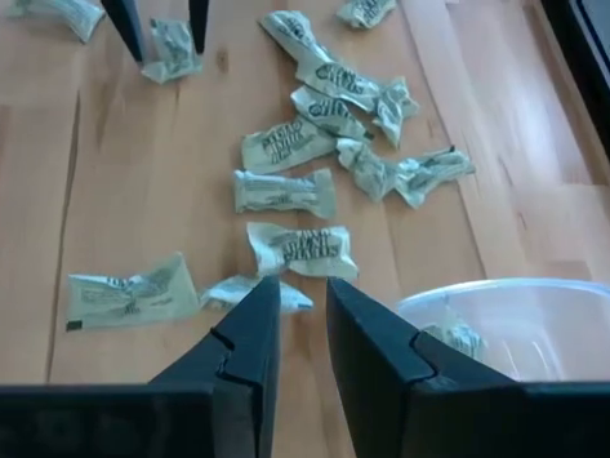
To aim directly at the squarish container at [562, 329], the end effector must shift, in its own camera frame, down.
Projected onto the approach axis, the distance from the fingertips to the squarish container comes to 10.7 centimetres.
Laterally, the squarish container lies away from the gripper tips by 15.5 centimetres right.
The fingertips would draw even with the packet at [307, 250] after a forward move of 10.5 centimetres.
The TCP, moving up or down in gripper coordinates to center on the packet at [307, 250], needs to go 3.1 centimetres down.
